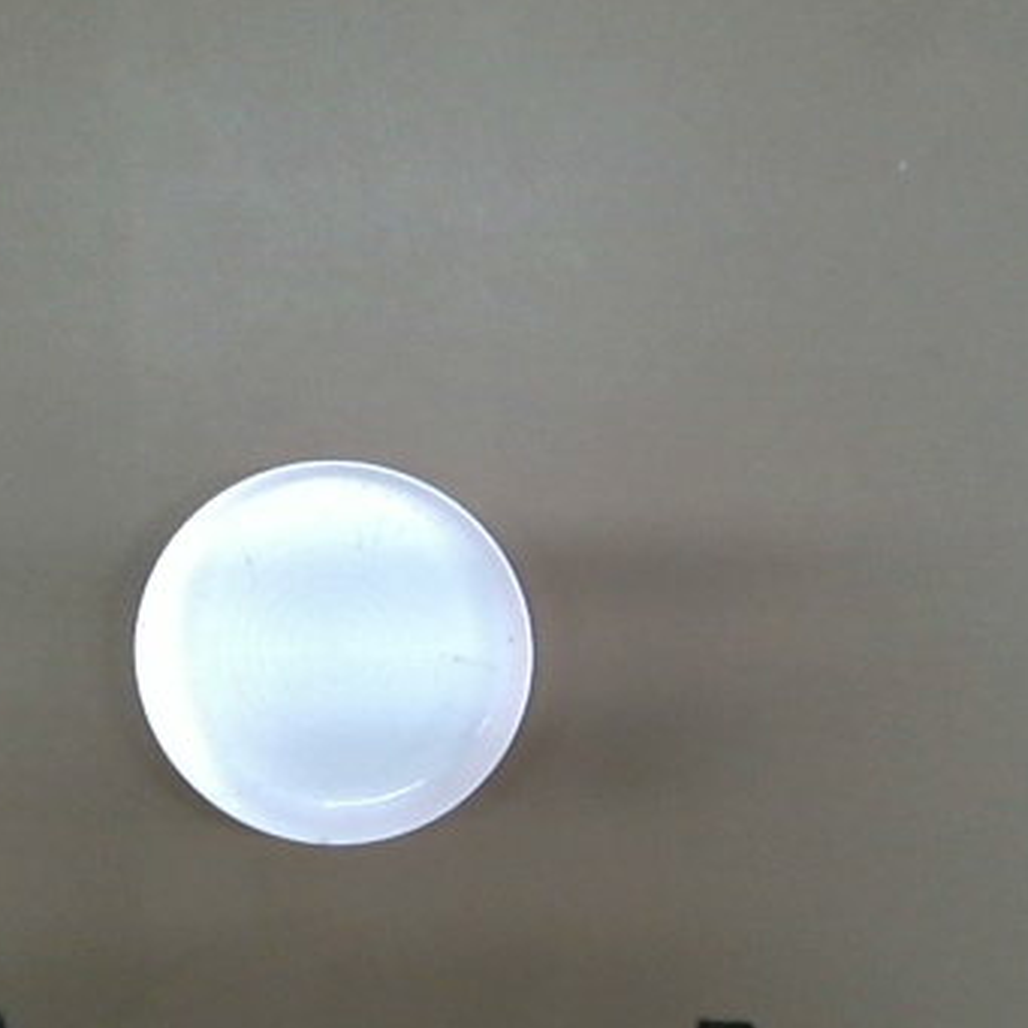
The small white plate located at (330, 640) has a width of 185 millimetres.
